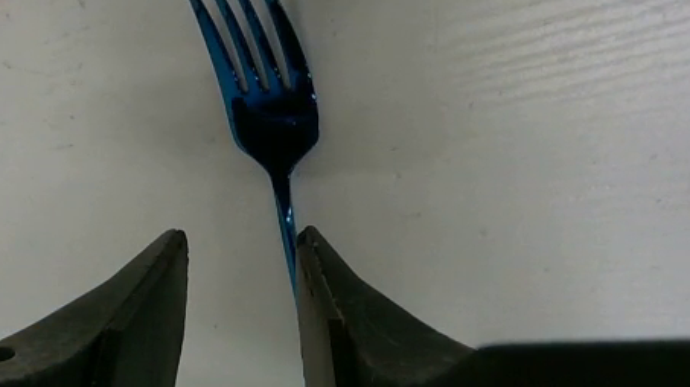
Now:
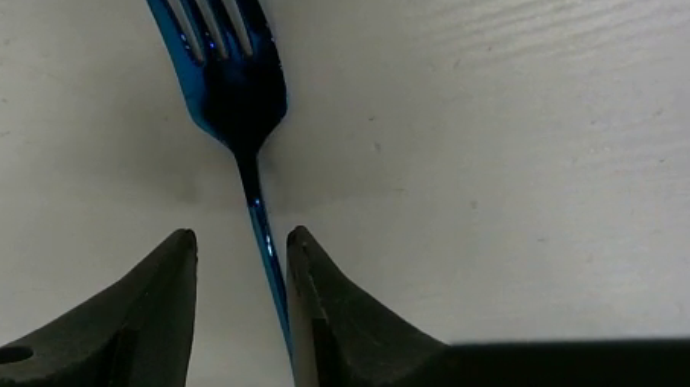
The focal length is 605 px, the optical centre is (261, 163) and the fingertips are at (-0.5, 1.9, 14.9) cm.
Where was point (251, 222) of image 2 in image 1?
[281, 238]
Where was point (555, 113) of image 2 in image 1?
[559, 153]
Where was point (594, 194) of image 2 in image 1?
[596, 229]
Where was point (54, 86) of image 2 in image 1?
[116, 106]
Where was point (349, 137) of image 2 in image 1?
[373, 165]
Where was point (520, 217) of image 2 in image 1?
[527, 246]
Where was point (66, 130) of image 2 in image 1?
[123, 145]
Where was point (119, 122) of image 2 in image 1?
[170, 141]
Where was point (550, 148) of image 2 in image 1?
[554, 184]
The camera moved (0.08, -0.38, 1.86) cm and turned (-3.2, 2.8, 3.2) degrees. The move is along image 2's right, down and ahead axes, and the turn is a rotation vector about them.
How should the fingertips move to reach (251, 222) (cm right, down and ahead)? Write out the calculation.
In image 1: (281, 238)
Lens distortion: small
Corrected for the turn = (281, 238) rotated by (3.2, -2.8, -3.2) degrees = (255, 203)
Disparity in y = 203 - 222 = -19 px
Pixels from centre = 203 - 163 = 40 px
Depth = (focal length × move down - pixels from centre × move ahead) / disparity = (605 × (-0.38) - 40 × 1.86) / (-19) = (-229.9 - 74.4) / (-19) = -304.3 / (-19) = 16.0 cm
Right of the camera = (x - centre x) × depth / focal length = (251 - 261) × 16.0 / 605 = -0.3 cm
Down from the camera = (y - centre y) × depth / focal length = (222 - 163) × 16.0 / 605 = 1.6 cm
From the fingertips = (right, down, depth) - fingertips = (-0.3, 1.6, 16.0) - (-0.5, 1.9, 14.9) = (0.2, -0.3, 1.1) cm
Between the fingers? maybe
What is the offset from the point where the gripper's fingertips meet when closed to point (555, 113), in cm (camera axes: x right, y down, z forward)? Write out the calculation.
In image 1: (559, 153)
Lens distortion: small
Corrected for the turn = (559, 153) rotated by (3.2, -2.8, -3.2) degrees = (522, 104)
Disparity in x = 522 - 555 = -33 px
Pixels from centre = 522 - 261 = 261 px
Depth = (focal length × move right - pixels from centre × move ahead) / disparity = (605 × 0.08 - 261 × 1.86) / (-33) = (48.4 - 485.46) / (-33) = -437.06 / (-33) = 13.2 cm
Right of the camera = (x - centre x) × depth / focal length = (555 - 261) × 13.2 / 605 = 6.4 cm
Down from the camera = (y - centre y) × depth / focal length = (113 - 163) × 13.2 / 605 = -1.1 cm
From the fingertips = (right, down, depth) - fingertips = (6.4, -1.1, 13.2) - (-0.5, 1.9, 14.9) = (6.9, -3.0, -1.7) cm
Between the fingers? no
